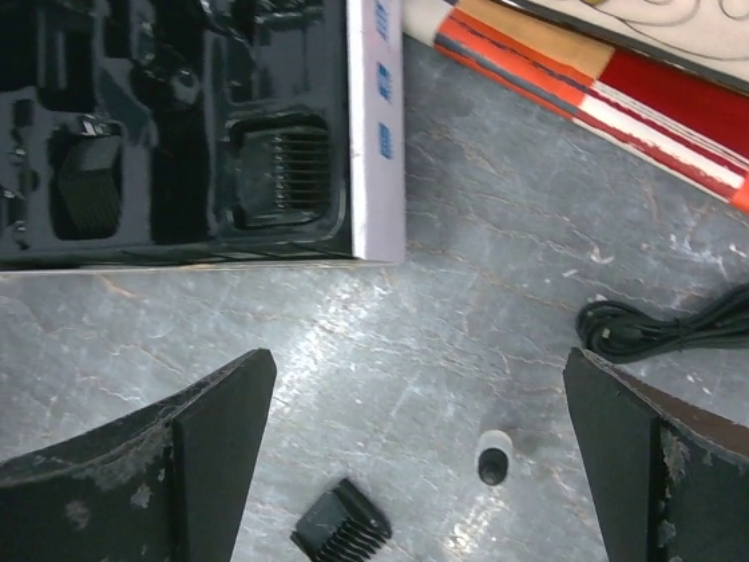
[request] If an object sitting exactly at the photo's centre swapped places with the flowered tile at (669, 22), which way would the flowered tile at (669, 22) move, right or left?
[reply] left
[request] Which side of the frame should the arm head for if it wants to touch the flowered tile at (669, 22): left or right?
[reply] right
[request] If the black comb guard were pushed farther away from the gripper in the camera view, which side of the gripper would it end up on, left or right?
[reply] left
